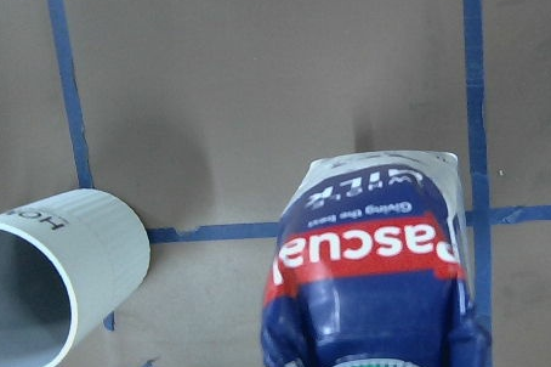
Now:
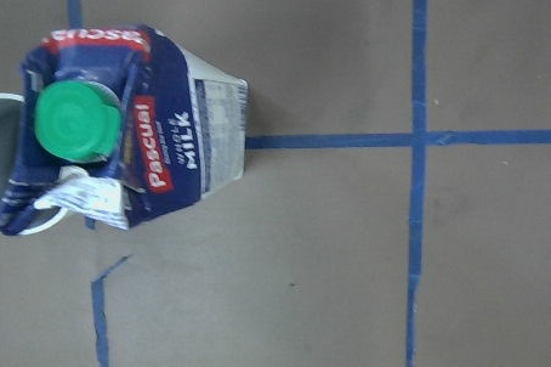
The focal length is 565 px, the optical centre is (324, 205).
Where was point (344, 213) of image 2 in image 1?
hidden
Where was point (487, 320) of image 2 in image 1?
out of view
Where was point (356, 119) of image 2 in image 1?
hidden
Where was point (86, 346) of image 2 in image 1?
out of view
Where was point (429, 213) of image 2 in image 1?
[497, 303]
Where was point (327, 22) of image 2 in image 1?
[361, 87]
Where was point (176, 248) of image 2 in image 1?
[205, 350]
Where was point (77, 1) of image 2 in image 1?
[73, 83]
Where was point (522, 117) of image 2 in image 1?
out of view
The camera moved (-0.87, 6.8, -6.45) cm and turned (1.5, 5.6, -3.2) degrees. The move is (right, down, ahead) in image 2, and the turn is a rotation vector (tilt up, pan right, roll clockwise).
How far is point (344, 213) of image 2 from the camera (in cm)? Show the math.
Match in image 1: hidden, so can't triangulate
Estimated depth ≈ 42.0 cm
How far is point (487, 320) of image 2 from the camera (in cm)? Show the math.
Match in image 1: out of view, so can't triangulate
Estimated depth ≈ 43.1 cm
